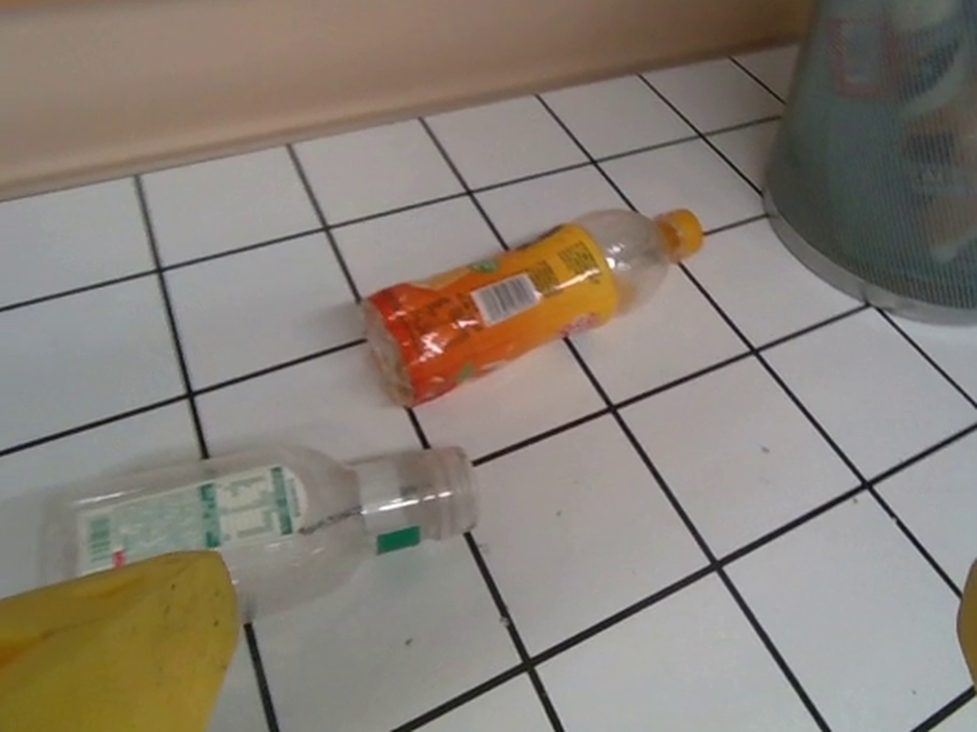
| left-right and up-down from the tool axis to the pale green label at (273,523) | left 123mm, then down 123mm |
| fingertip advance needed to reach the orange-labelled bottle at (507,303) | 273mm |
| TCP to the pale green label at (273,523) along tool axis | 149mm |
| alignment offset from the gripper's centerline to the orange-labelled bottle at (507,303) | left 44mm, then down 87mm |
